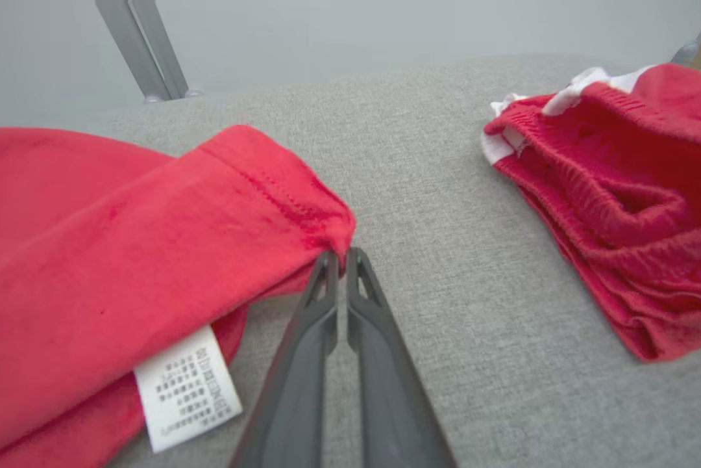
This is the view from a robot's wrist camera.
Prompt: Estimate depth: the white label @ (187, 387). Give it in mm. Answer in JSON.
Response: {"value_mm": 92}

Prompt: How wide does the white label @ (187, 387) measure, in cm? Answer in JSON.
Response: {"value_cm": 3}

